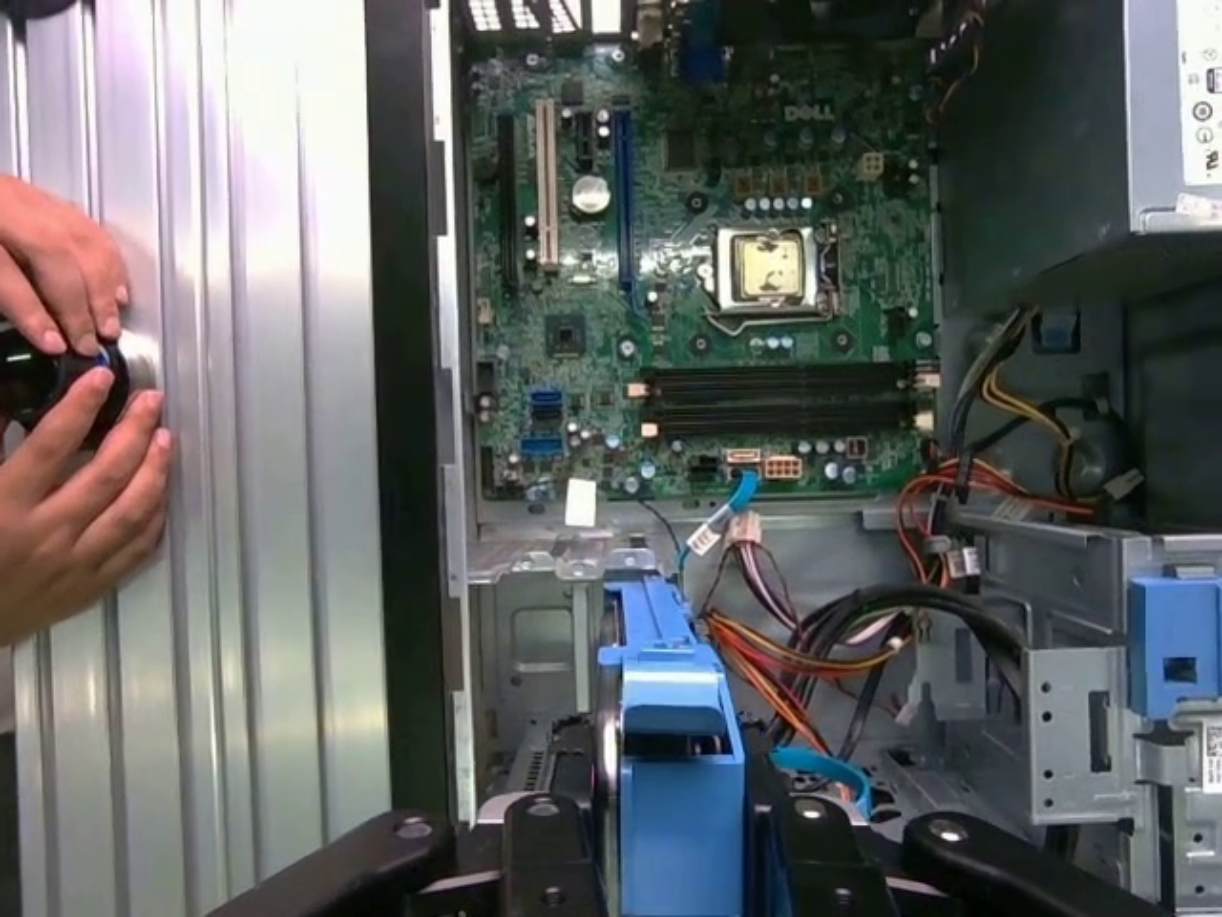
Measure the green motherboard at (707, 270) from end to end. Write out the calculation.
True span ~ 24.3 cm
Edges: (477, 276), (931, 266)
Span in the image = sqrt((931 - 477)**2 + (276 - 266)**2) = 454 px
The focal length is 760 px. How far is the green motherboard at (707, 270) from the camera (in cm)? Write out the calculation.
Depth = focal length * true span / span in the image = 760 * 24.3 / 454 = 40.7 cm
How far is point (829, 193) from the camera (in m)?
0.400
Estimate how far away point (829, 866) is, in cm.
9.4
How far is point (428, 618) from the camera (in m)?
0.247
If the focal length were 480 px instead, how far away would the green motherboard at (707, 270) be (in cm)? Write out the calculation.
Depth = focal length * true span / span in the image = 480 * 24.3 / 454 = 25.7 cm
